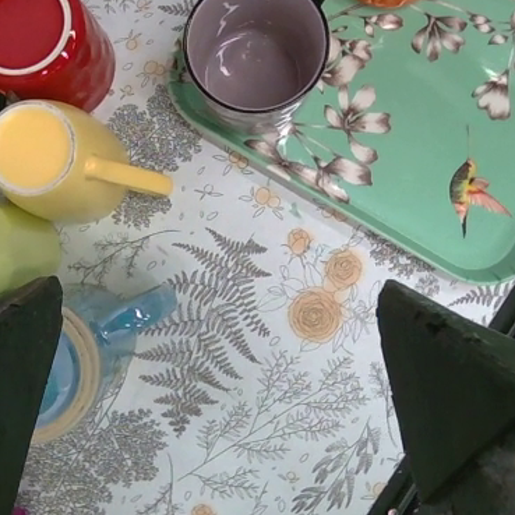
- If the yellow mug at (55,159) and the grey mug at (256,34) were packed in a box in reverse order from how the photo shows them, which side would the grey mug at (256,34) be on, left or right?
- Left
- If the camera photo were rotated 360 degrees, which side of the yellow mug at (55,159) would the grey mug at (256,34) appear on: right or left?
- Right
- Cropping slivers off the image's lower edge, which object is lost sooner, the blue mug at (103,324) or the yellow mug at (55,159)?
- The blue mug
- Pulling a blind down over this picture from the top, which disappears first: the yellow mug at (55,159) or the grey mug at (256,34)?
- The grey mug
